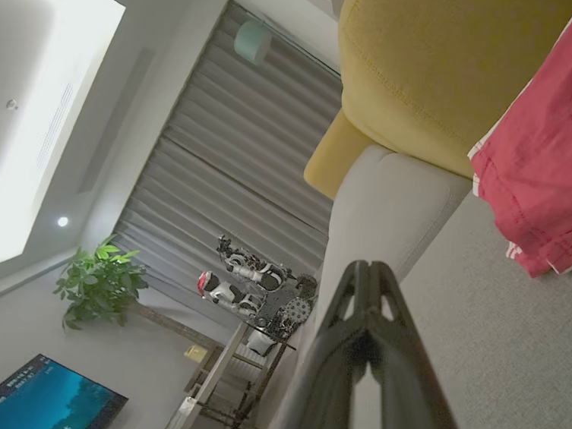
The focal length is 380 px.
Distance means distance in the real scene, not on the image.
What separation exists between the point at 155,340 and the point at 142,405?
733 millimetres

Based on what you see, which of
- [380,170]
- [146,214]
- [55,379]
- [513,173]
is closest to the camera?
[513,173]

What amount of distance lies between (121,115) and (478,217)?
156.59 inches

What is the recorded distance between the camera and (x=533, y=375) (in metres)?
0.197

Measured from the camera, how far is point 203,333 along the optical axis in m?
4.045

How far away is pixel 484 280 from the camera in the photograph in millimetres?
295

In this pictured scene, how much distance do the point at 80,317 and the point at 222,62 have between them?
2.577 m

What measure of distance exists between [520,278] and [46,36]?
309.1 cm

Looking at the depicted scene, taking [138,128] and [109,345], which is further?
[138,128]

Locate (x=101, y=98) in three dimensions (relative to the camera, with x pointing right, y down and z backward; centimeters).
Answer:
(-148.3, -94.7, -350.6)

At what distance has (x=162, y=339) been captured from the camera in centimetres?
372.3

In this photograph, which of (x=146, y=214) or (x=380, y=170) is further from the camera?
(x=146, y=214)

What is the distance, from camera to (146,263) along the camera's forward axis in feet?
14.350

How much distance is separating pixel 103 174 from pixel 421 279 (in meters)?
4.232

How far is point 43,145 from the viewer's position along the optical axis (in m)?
3.123

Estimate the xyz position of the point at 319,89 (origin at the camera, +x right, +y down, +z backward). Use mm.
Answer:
(330, -1185, -3680)

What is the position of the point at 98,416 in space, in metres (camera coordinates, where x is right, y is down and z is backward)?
(-1.259, 1.376, -2.723)

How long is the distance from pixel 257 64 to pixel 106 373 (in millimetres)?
2870

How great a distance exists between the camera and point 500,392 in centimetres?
21.4

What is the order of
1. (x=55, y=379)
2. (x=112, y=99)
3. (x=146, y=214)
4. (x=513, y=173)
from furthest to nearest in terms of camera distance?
(x=146, y=214) → (x=112, y=99) → (x=55, y=379) → (x=513, y=173)

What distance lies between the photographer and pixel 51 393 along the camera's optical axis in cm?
273.8

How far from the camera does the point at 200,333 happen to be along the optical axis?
12.137 ft
